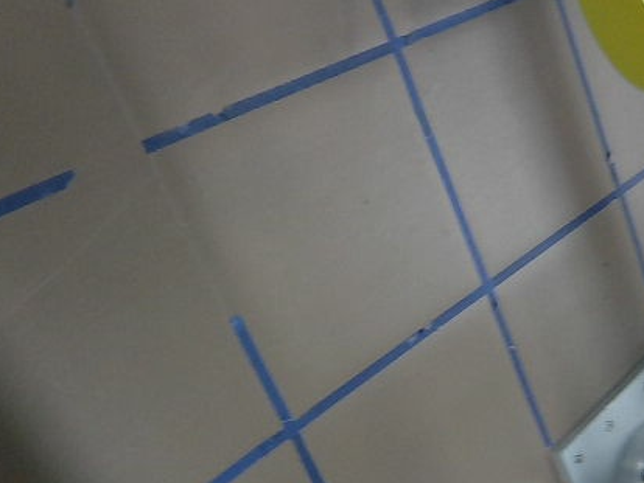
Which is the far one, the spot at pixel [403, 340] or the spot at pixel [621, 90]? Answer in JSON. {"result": "spot at pixel [621, 90]"}
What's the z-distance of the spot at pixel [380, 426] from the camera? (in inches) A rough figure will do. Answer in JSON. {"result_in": 24}
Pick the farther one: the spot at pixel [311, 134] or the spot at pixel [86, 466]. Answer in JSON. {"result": "spot at pixel [311, 134]"}
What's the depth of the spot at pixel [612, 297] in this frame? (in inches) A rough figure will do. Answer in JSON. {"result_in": 31}
